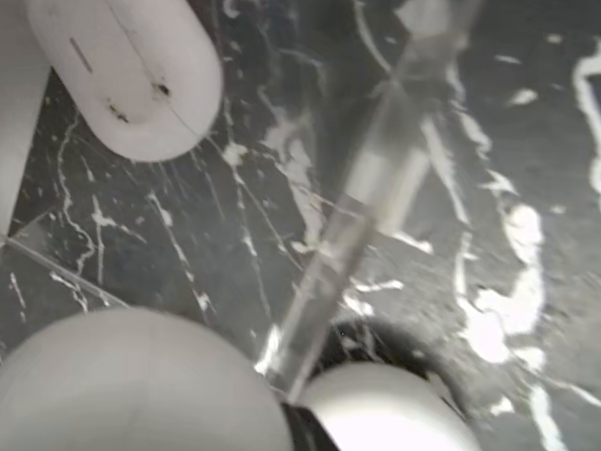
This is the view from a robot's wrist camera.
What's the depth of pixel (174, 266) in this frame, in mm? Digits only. 178
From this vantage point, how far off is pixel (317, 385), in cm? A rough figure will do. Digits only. 17
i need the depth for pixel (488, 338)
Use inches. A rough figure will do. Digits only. 7
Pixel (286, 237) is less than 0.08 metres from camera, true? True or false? false
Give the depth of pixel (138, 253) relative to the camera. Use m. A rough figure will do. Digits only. 0.18
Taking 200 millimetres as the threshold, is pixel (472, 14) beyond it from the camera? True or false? false
